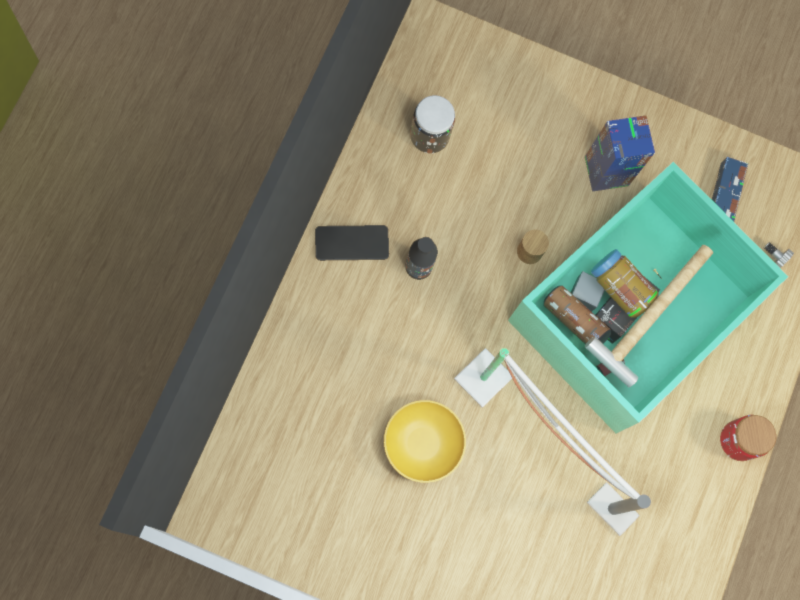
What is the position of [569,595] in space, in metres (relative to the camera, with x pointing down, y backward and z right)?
(0.548, -2.208, 0.314)

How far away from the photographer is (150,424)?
1.697 m

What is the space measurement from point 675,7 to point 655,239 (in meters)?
1.124

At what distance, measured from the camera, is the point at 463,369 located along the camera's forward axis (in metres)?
2.278

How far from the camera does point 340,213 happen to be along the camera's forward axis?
2347mm

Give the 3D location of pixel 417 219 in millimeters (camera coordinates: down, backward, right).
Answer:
(-159, -2355, 35)

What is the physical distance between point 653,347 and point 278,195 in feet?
2.850

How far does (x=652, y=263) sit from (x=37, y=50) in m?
1.712

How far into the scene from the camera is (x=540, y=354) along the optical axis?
2.306 m

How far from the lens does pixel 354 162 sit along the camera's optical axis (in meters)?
2.373

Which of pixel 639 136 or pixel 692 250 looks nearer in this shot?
pixel 639 136

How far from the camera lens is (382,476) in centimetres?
223.5

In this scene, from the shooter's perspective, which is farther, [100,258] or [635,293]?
[100,258]

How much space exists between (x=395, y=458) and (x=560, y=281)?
0.479 m

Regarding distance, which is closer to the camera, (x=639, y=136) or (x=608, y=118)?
(x=639, y=136)

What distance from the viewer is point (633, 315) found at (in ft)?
7.263

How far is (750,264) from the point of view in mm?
2256
